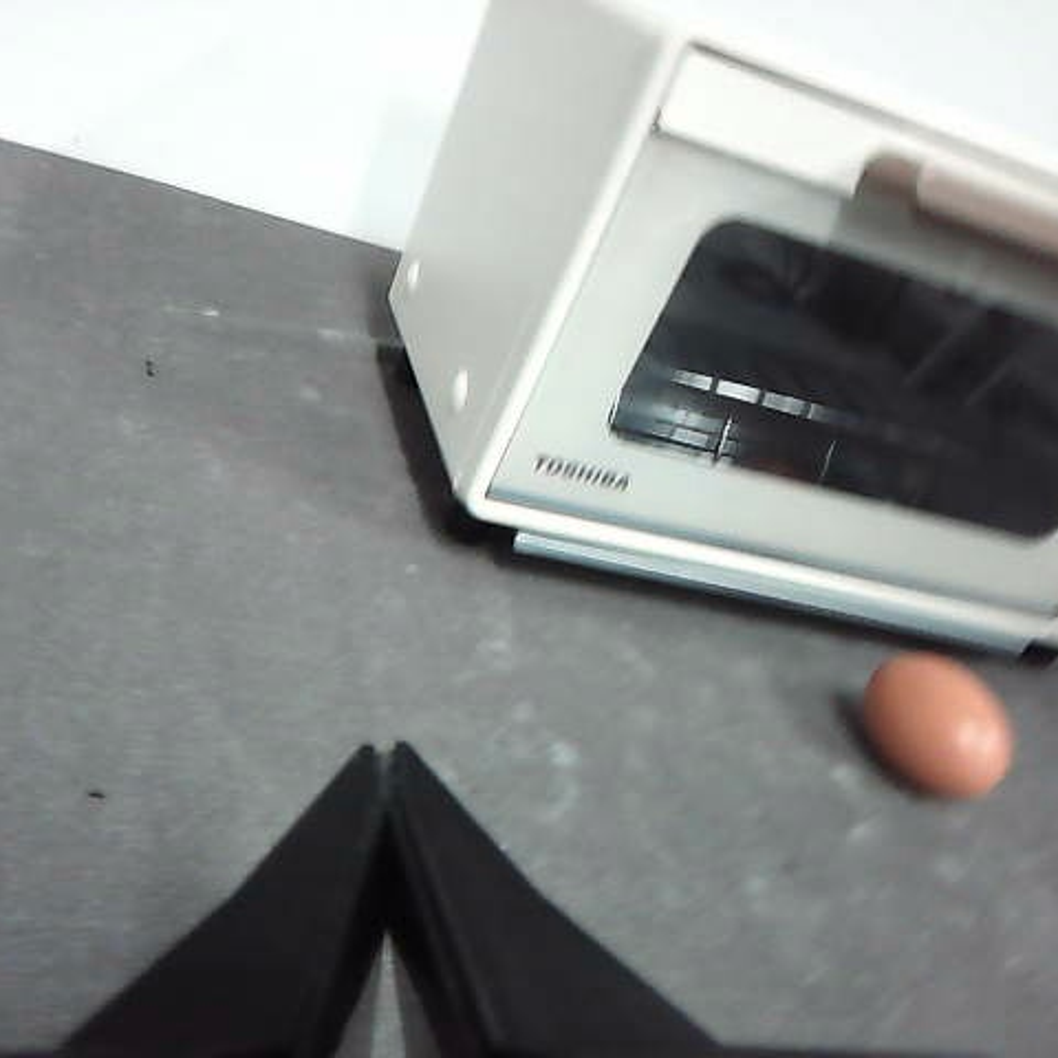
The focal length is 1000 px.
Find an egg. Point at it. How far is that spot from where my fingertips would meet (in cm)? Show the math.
Where the fingertips would meet: pixel (395, 770), depth ≈ 12.3 cm
Egg: pixel (937, 724), depth ≈ 37.7 cm
Ahead = object depth - fingertip depth = 37.7 - 12.3 = 25.4 cm
Right of the fingertips ≈ 20.5 cm
Down from the fingertips ≈ 4.3 cm
Straight-line distance = √(ahead² + right² + down²) = √(25.4² + 20.5² + 4.3²) = 32.9 cm
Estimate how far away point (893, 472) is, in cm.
41.0
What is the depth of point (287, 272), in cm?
62.6
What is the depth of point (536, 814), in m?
0.31
